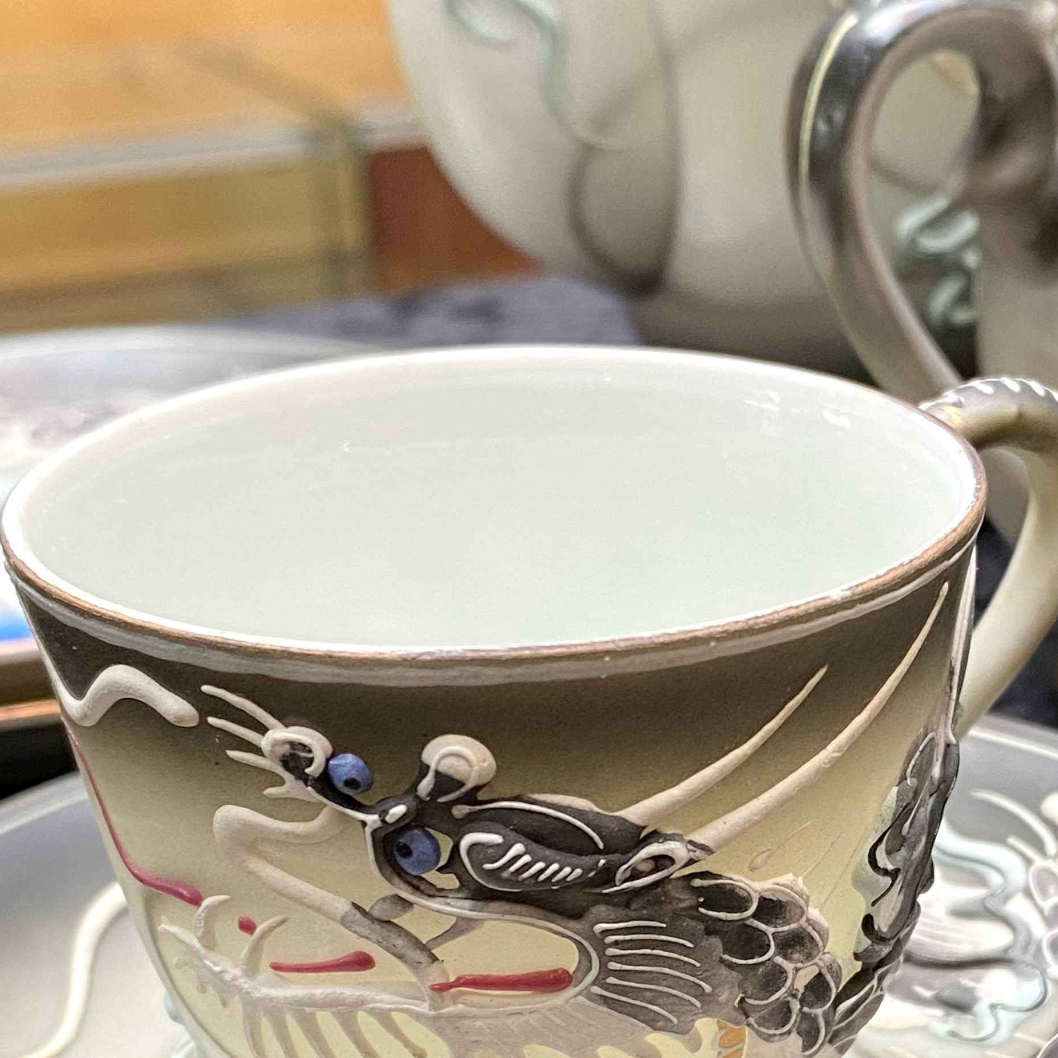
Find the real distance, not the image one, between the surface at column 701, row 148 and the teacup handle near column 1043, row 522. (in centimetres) 12.9 centimetres.
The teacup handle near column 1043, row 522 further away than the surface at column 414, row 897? Yes.
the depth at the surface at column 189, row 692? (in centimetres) 25.0 centimetres.
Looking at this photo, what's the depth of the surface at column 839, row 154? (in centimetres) 33.6 centimetres.
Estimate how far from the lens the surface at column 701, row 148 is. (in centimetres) 41.5 centimetres.
